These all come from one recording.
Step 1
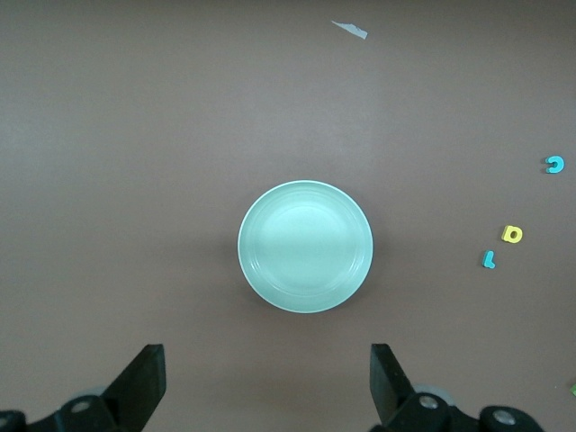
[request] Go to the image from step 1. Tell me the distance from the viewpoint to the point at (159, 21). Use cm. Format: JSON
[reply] {"value_cm": 50.6}
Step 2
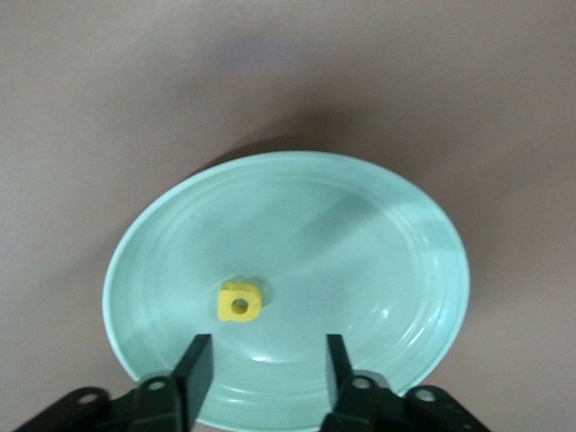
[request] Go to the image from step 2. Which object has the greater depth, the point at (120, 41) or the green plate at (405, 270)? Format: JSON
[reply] {"value": "green plate at (405, 270)"}
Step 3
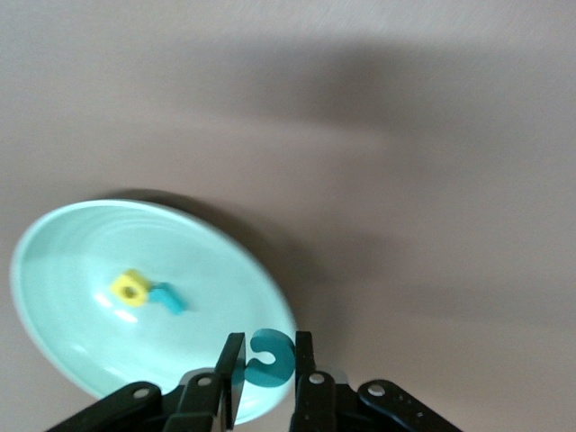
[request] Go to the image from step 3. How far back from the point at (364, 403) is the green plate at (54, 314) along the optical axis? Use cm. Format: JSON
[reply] {"value_cm": 15.0}
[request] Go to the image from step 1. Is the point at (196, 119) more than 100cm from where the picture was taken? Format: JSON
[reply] {"value": false}
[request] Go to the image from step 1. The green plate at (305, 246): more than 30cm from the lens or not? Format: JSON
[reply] {"value": true}
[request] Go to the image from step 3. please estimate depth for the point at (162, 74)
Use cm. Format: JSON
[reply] {"value_cm": 18.2}
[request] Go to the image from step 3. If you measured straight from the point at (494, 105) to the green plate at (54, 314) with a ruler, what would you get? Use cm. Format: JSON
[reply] {"value_cm": 31.2}
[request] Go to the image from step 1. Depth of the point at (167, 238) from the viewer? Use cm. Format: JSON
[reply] {"value_cm": 54.4}
